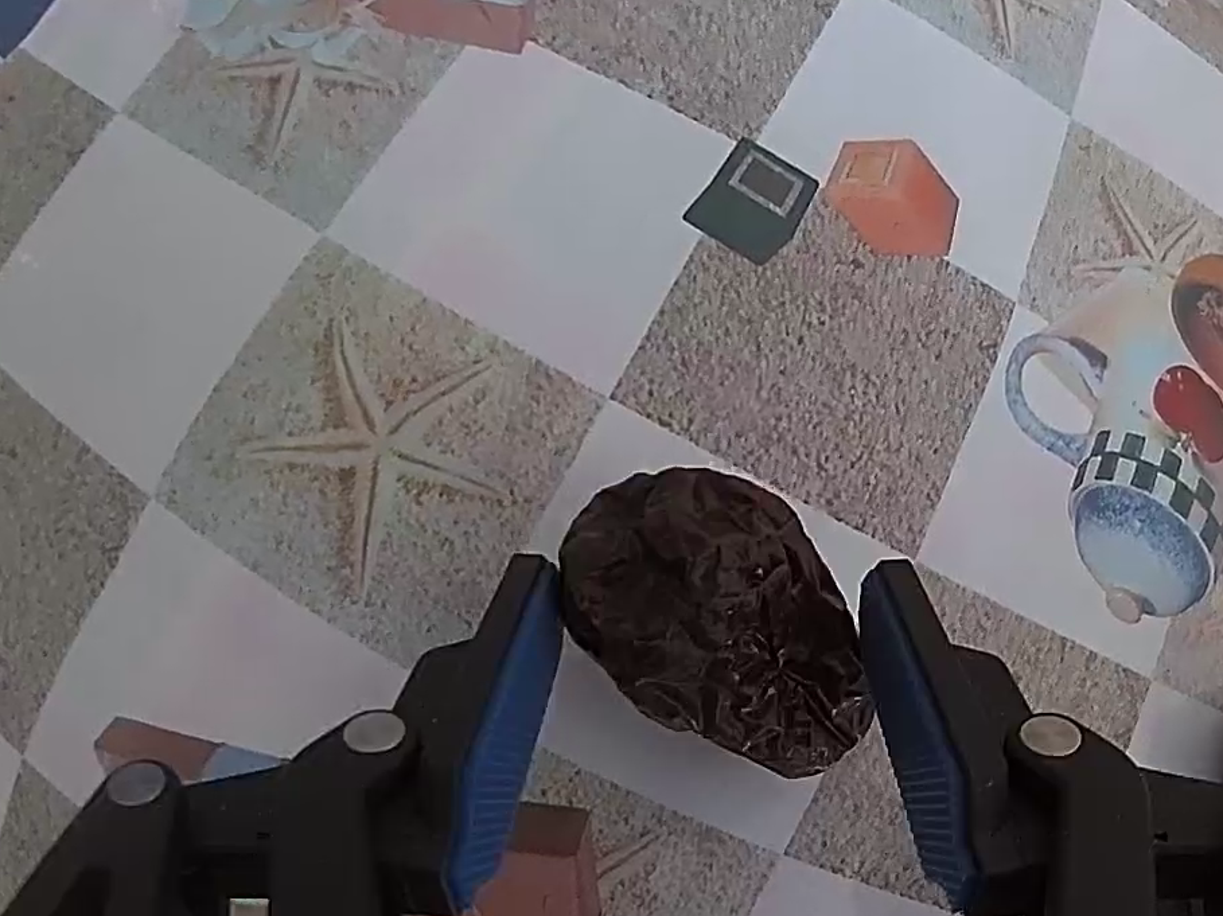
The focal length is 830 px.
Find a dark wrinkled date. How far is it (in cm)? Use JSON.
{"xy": [716, 643], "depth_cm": 9.8}
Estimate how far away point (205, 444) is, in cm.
12.9
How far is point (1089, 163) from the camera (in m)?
0.183
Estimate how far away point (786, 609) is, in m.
0.103
